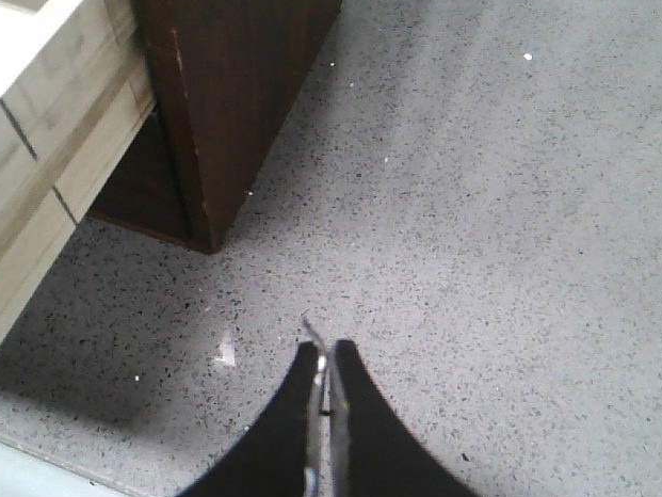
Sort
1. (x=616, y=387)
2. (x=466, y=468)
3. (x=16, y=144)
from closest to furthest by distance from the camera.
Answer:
(x=16, y=144), (x=466, y=468), (x=616, y=387)

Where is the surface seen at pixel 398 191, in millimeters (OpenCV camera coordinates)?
(44, -37, 341)

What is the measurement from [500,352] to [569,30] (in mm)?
309

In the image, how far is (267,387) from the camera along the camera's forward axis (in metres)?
0.270

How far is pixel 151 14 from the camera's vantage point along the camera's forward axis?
167mm

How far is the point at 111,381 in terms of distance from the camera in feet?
0.868

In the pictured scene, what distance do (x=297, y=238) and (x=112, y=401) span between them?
0.431 ft

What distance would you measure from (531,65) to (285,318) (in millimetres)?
292

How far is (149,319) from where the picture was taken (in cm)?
28.2

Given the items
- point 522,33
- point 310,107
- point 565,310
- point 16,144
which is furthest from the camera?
point 522,33

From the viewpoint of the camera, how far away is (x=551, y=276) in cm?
31.9

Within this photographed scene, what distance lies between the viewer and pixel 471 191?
34.7cm

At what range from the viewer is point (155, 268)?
29.6 cm

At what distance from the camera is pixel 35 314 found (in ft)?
0.910

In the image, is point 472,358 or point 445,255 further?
point 445,255

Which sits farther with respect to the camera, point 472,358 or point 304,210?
point 304,210

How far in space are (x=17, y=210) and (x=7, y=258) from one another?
0.014m

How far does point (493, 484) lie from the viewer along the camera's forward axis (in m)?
0.257

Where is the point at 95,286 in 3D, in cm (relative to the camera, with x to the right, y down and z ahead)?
(-12.9, 2.1, 28.8)

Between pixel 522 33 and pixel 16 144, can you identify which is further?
pixel 522 33

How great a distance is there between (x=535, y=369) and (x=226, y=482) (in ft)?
0.835

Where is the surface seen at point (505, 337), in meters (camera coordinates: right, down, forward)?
(0.098, 0.050, 0.296)

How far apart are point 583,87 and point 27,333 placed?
41.6 cm
